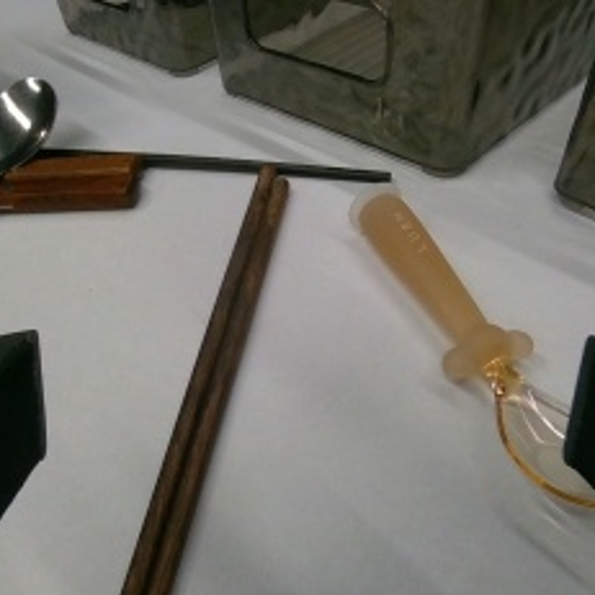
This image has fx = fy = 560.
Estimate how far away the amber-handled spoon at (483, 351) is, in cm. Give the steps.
True span ≈ 2.2 cm
Edges: (449, 378), (510, 330)
Span in the image = √((510 - 449)² + (378 - 330)²) = 78 px
Depth = focal length · true span / span in the image = 560 · 2.2 / 78 = 15.8 cm
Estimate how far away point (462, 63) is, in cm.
19.6
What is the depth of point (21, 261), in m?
0.232
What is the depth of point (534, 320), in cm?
17.4
